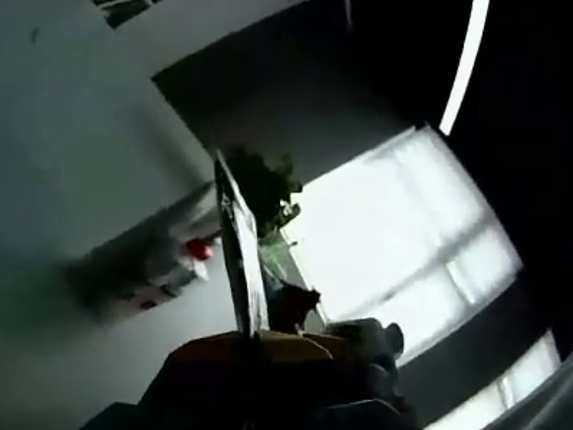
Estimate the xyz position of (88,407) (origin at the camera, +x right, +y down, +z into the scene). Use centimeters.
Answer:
(-16.4, 17.7, 18.5)

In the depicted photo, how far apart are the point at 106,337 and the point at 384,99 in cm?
327.5

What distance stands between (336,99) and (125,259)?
312.3cm

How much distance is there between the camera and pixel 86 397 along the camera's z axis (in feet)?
0.624

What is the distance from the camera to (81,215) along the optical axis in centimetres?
31.6

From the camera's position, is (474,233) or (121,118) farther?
(474,233)

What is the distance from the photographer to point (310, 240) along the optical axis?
8.618 ft

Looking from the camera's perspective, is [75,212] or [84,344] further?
[75,212]

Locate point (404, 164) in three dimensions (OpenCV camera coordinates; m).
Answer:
(1.137, -0.455, 2.722)

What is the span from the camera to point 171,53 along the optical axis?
2.591 metres

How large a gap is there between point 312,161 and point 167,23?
194.0 centimetres

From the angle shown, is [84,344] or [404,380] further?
[404,380]

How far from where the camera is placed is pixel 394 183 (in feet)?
8.782

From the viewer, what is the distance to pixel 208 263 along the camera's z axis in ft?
2.450

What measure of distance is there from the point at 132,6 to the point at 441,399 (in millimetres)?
3639

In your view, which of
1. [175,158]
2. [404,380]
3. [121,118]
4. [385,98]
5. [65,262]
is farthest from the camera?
[385,98]

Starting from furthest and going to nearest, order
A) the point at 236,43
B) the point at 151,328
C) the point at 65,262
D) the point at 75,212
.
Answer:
the point at 236,43, the point at 151,328, the point at 75,212, the point at 65,262

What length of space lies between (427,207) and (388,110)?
1105 mm

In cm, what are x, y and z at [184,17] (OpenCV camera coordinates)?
(-91.3, -186.7, 231.8)

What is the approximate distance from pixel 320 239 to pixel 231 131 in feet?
4.753

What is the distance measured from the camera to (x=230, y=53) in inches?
131.71

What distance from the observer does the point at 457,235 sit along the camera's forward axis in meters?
2.416

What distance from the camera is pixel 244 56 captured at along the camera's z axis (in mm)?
3322
